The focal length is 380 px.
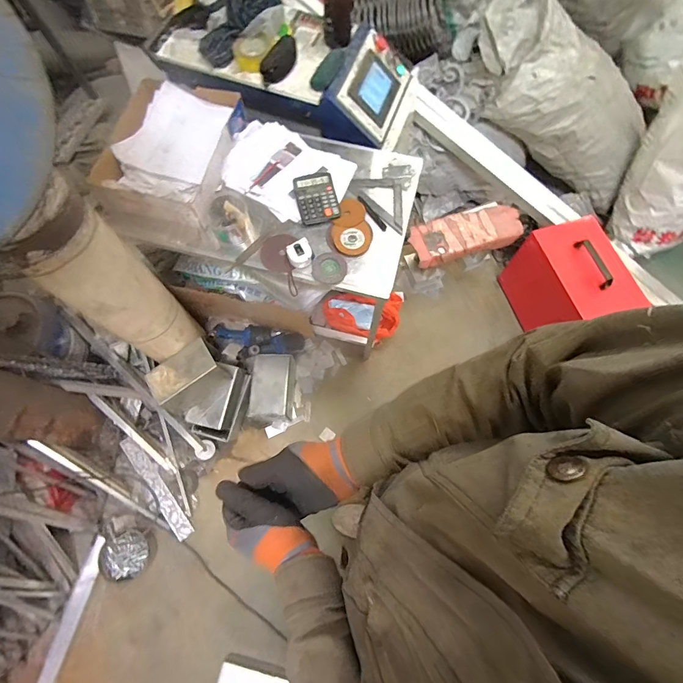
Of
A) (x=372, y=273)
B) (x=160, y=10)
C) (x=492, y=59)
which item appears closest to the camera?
(x=372, y=273)

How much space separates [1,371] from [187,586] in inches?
35.61

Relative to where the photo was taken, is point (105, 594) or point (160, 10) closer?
point (105, 594)

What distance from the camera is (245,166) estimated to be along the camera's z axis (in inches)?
44.25

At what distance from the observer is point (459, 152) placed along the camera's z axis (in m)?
1.541

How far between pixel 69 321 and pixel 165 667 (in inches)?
47.35

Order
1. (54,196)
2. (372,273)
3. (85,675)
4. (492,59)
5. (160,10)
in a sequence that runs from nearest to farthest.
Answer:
(54,196)
(372,273)
(85,675)
(492,59)
(160,10)

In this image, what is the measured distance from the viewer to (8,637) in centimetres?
120.6

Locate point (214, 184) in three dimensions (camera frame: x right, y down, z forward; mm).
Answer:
(-360, -445, 1086)

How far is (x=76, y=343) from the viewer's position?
1341 millimetres

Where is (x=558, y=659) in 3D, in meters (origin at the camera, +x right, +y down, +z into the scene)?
(0.100, 0.147, 0.176)

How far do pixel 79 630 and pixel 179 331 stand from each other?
1.043 m

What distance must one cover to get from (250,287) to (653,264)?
1.705 meters

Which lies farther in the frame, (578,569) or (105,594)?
(105,594)

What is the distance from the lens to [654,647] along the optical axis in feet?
0.477

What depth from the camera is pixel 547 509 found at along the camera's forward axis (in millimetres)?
179

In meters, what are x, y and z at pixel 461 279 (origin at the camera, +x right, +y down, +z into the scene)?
(0.526, -0.272, 1.675)

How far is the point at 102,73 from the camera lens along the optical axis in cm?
179.2

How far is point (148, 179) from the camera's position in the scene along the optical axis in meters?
1.063

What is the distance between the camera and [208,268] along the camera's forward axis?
54.85 inches

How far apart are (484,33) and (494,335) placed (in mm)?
1137

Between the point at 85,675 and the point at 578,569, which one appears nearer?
the point at 578,569

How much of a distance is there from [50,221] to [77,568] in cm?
121.5
